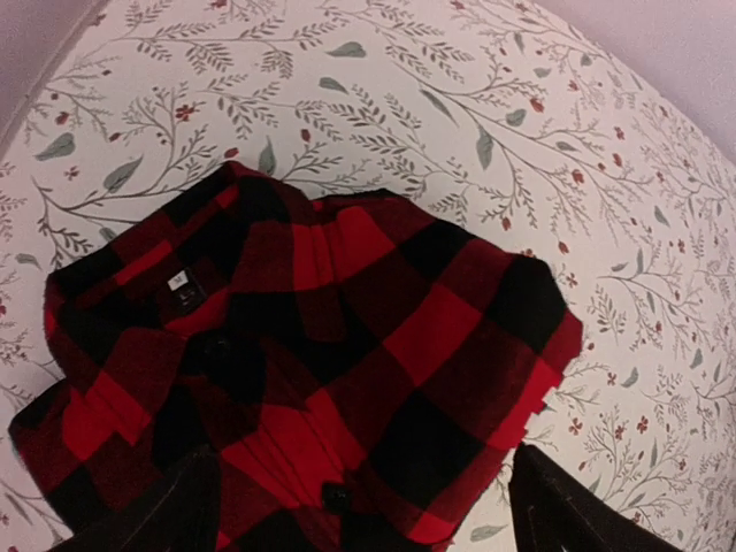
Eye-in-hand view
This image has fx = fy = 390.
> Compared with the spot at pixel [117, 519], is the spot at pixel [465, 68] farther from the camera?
Yes.
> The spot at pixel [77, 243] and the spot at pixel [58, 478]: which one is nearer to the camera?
I'd say the spot at pixel [58, 478].
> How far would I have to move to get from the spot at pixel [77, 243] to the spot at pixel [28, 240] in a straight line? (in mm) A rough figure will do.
My estimate is 41 millimeters.
